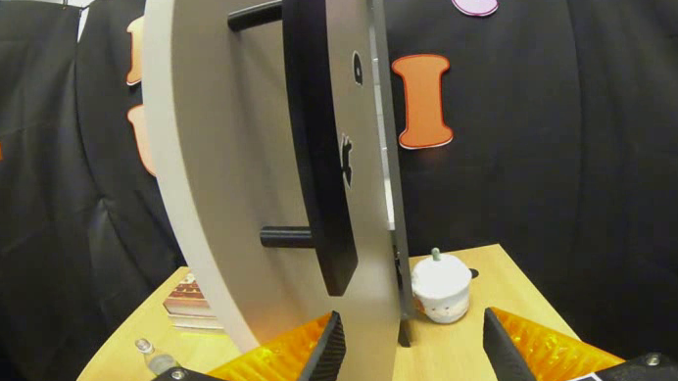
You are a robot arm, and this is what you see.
range the white lidded jar at [442, 289] to the surface at [408, 372] (centimeters): 8
sensor-to-white lidded jar at [442, 289] distance (centimeters): 21
the surface at [439, 69] depth (from camera) (centimeters): 29
the surface at [605, 75] distance from viewpoint (centimeters): 23
distance from the surface at [191, 327] to the surface at [439, 69] (centimeters): 38
the surface at [482, 75] z-depth (centimeters): 29
Euclidean the surface at [605, 75]–the surface at [654, 284] (centimeters): 27
